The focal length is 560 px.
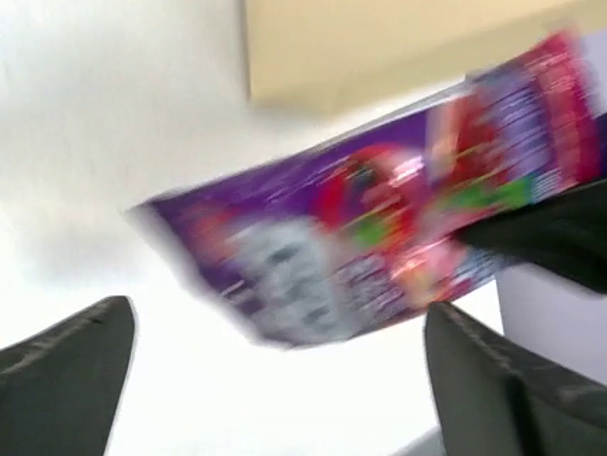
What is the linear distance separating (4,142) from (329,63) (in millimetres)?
227

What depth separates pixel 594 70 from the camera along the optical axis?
2.373 ft

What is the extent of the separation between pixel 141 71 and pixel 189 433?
259 millimetres

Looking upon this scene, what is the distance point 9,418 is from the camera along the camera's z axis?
86 millimetres

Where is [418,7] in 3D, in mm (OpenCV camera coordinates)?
(77, -146, 377)

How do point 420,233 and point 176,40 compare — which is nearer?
point 420,233

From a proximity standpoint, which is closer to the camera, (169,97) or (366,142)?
(366,142)

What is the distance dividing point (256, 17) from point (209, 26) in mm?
38

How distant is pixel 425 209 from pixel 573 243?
6.9cm

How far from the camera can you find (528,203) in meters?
0.22

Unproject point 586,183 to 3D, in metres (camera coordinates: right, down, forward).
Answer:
(0.110, -0.017, 0.217)

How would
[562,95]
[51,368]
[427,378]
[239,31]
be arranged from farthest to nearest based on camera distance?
1. [427,378]
2. [239,31]
3. [562,95]
4. [51,368]

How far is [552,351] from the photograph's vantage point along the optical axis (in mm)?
787

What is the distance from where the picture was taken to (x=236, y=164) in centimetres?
45.4

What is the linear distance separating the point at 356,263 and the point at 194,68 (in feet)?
0.89

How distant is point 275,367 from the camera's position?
45.5 cm

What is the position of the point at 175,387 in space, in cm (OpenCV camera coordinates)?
(-8.9, 11.1, 38.4)

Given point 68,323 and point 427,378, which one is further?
point 427,378

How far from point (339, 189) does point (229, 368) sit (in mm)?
253

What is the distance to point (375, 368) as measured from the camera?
553 millimetres

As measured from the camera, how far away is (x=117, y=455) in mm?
345

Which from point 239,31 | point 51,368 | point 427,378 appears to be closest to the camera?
point 51,368

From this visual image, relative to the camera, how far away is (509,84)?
20.2 cm
